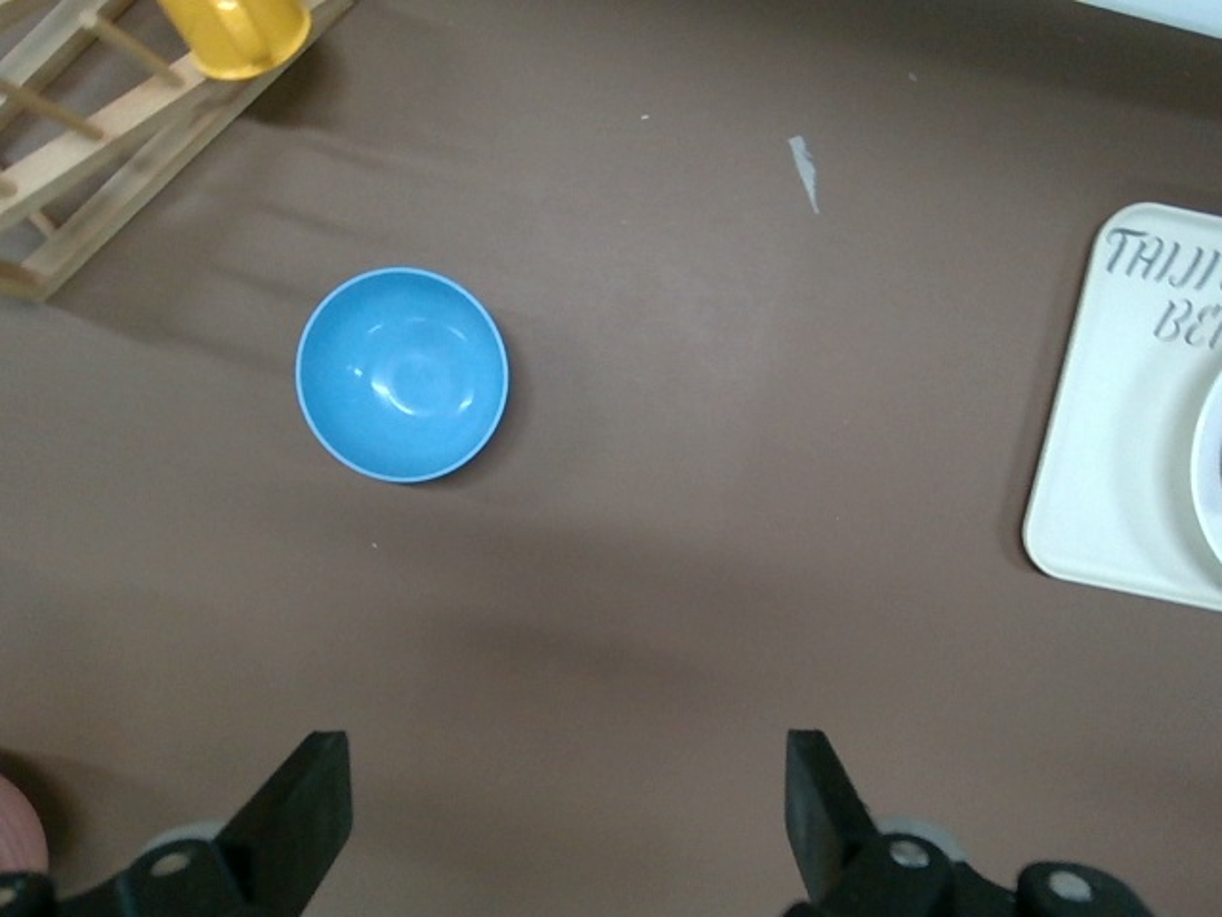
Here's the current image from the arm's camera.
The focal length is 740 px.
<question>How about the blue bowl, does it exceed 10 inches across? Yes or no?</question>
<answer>No.</answer>
